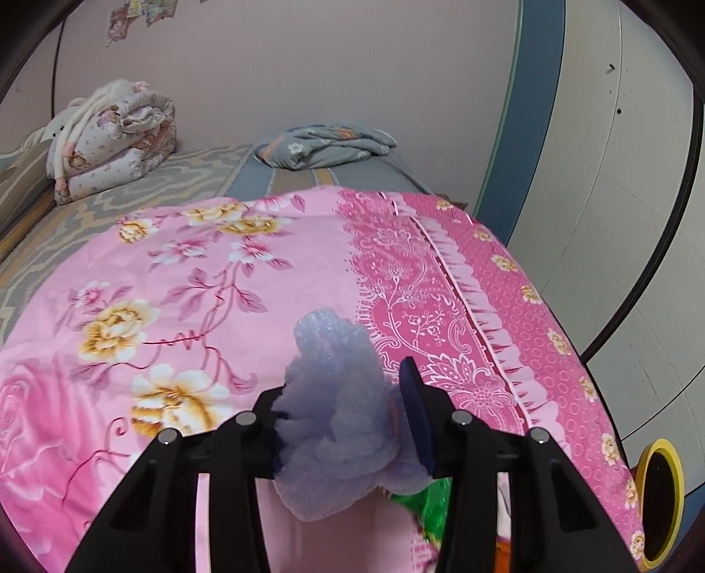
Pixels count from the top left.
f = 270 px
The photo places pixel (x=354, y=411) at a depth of 0.08 metres.
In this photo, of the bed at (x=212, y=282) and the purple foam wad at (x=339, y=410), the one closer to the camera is the purple foam wad.
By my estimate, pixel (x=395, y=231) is 0.42 metres from the camera.
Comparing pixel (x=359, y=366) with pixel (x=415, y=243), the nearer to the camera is pixel (x=359, y=366).
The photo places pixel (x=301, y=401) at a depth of 0.08 metres.
